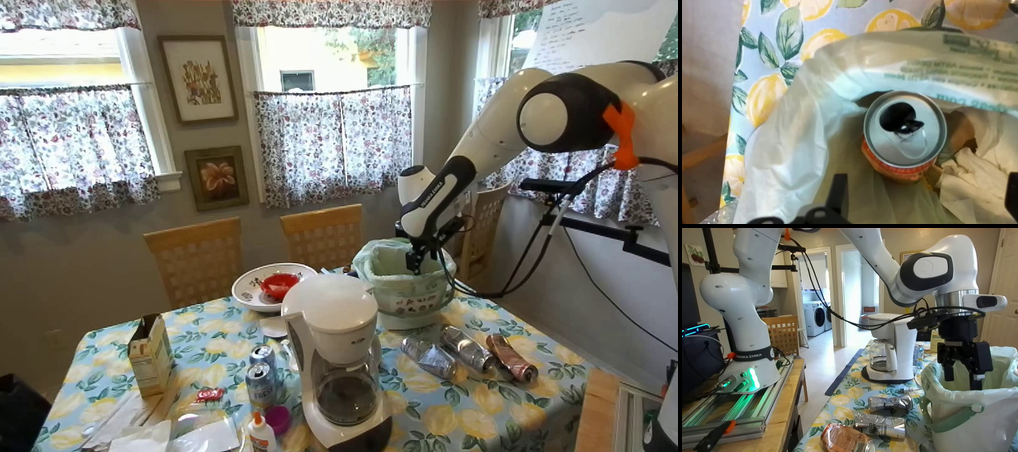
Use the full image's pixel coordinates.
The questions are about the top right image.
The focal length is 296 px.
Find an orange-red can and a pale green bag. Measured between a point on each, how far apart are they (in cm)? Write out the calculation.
Orange-red can: pixel (905, 135), depth ≈ 17.8 cm
Pale green bag: pixel (783, 145), depth ≈ 14.5 cm
Difference in the image plane ≈ 6.4 cm
Depth difference = 17.8 - 14.5 = 3.3 cm
Straight-line distance = sqrt(difference in the image plane^2 + depth difference^2) = sqrt(6.4^2 + 3.3^2) = 7.2 cm
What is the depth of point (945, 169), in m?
0.322
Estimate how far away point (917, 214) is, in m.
0.282
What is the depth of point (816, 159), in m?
0.152
